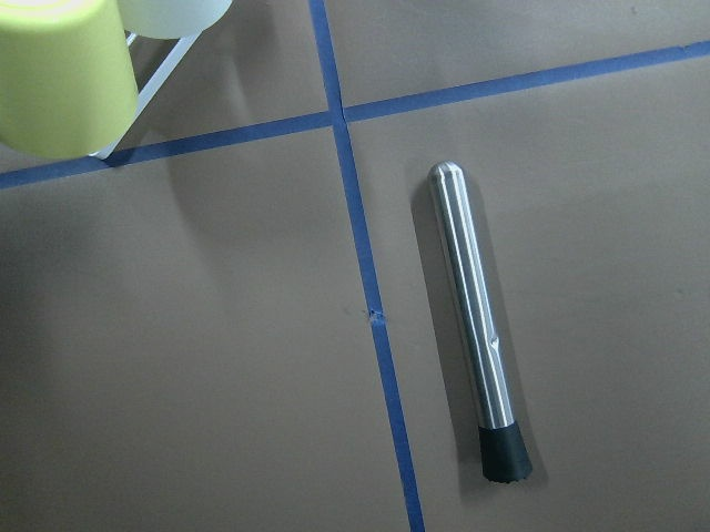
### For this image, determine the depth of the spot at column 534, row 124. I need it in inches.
That's 13.4 inches.

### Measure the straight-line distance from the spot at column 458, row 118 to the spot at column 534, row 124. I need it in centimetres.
About 5.0 centimetres apart.

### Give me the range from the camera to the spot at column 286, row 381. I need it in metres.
I'd estimate 0.344 metres.

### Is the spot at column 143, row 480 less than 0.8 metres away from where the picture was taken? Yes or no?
Yes

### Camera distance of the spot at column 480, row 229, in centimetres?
Its depth is about 34.2 centimetres.

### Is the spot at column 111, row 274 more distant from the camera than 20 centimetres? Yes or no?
Yes

